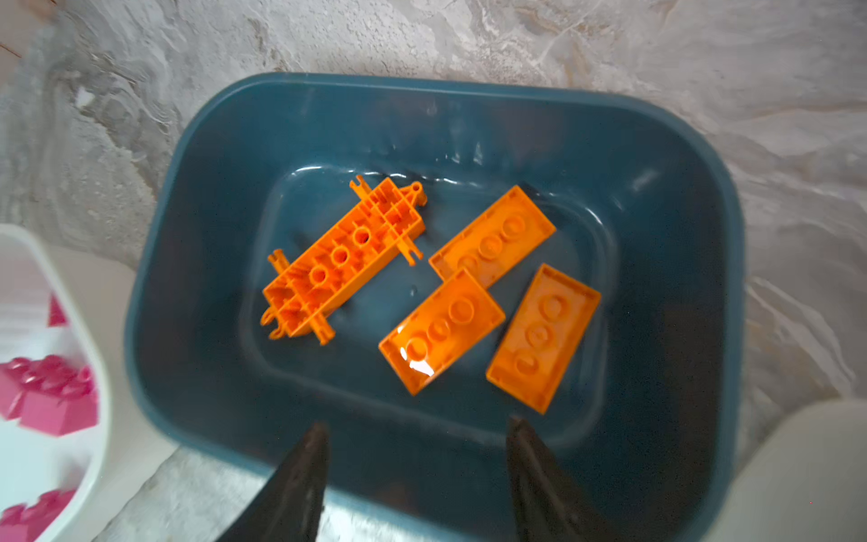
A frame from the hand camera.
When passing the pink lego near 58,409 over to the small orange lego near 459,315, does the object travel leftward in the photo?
No.
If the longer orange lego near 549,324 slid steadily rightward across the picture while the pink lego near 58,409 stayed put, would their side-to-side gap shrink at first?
No.
